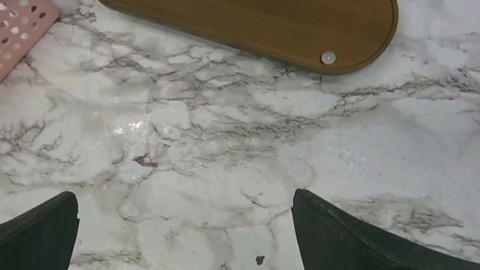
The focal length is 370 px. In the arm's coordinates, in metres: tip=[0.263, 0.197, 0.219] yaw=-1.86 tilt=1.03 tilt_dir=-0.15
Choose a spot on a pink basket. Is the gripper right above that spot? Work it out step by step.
Pink basket: pixel (21, 13)
Spot straight below the gripper: (246, 202)
Offset right in the picture ~ -0.213 m
Offset up in the picture ~ 0.192 m
Picture right, in the arm's axes = (cos(yaw), sin(yaw)) = (cos(-1.86), sin(-1.86)) = (-0.285, -0.958)
Picture up, in the arm's axes = (-sin(yaw), cos(yaw)) = (0.958, -0.285)
Move = offset right * picture right + offset up * picture up = -0.213 * (-0.285, -0.958) + 0.192 * (0.958, -0.285) = (0.245, 0.149) m
Target = tip + move = (0.263, 0.197) + (0.245, 0.149) = (0.508, 0.346) m
Length of the move = sqrt(0.245**2 + 0.149**2) = 0.287 m
Lined up (within 0.02 m)? 0.287 >= 0.02, so no
